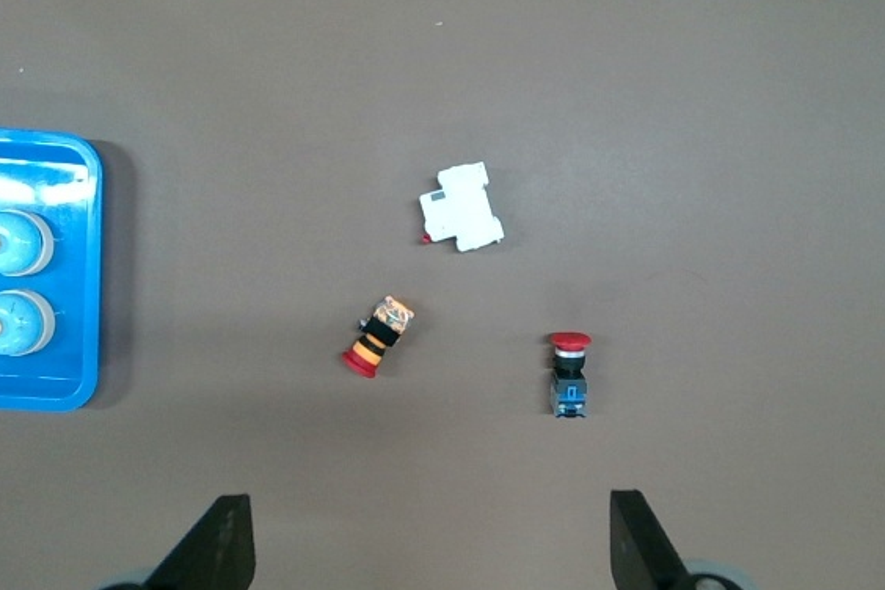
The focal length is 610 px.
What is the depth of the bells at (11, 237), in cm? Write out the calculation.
True size ≈ 6.0 cm
Endpoints: (11, 211), (11, 275)
Apparent size = 275 − 211 = 64 px
Depth = focal length × true size / apparent size = 610 × 6.0 / 64 = 57.2 cm
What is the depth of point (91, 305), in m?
0.565
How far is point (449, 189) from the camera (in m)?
0.561
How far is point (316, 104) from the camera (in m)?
0.586
